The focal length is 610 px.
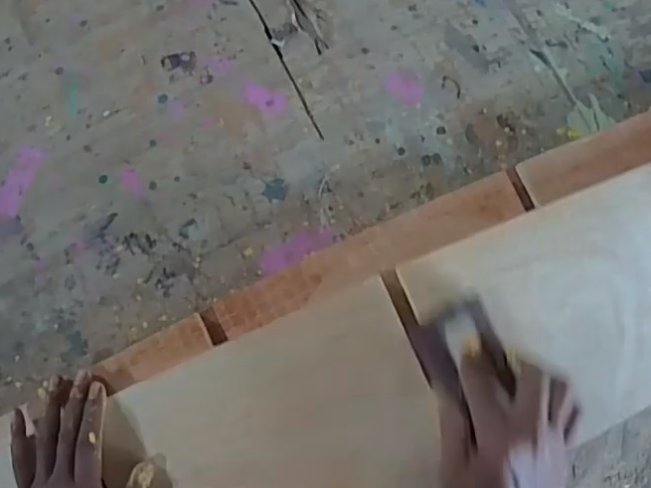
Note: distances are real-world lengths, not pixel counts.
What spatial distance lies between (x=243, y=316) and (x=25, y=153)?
0.277 m

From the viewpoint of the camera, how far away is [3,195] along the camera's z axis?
53.3 cm

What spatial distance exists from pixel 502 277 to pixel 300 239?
0.578 ft

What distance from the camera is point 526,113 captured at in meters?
0.563

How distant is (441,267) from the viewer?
19.15 inches

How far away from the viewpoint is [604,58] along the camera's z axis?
58.0cm

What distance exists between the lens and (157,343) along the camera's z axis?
1.616ft

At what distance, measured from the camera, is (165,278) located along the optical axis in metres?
0.527

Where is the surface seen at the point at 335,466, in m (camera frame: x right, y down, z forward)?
(0.006, 0.174, 0.458)

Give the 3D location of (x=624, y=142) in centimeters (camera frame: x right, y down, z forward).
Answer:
(28.5, -10.7, 53.8)

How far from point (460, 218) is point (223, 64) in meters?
0.264

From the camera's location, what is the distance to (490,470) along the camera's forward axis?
15.34 inches

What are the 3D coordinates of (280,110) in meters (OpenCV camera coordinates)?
(-0.042, -0.123, 0.555)

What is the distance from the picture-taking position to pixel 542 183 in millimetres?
528

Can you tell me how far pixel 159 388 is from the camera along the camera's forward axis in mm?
472

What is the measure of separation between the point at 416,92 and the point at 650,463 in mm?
1228
